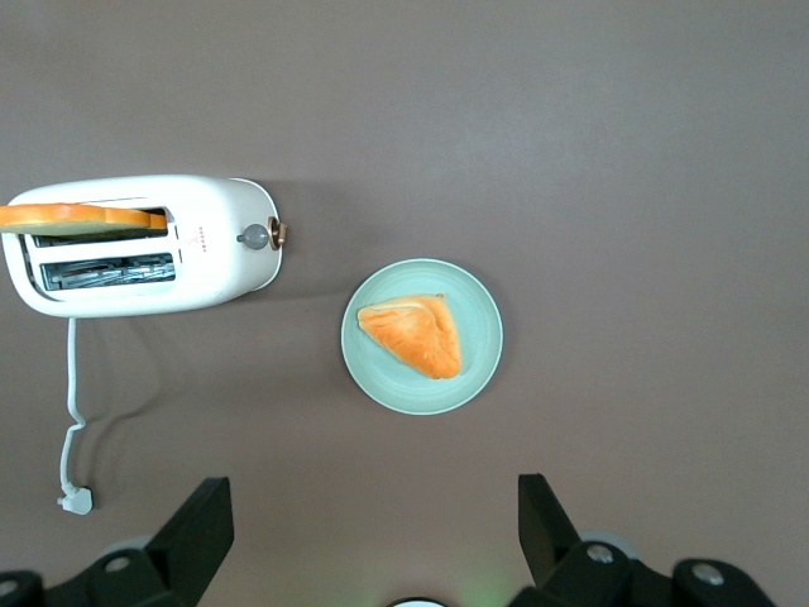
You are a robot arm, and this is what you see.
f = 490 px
### how far forward must the claw go to be level with the toaster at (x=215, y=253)
Use millimetres. Format: JSON
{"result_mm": 301}

### Would you say the triangular pastry at (x=413, y=325) is less than 210 millimeters from the gripper's fingertips? Format: JSON
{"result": false}

### Distance and direction, both horizontal and vertical, from the gripper's aim to the toaster (millimetres)? Format: JSON Use signs: + is right and up.
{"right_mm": -171, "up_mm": 62}

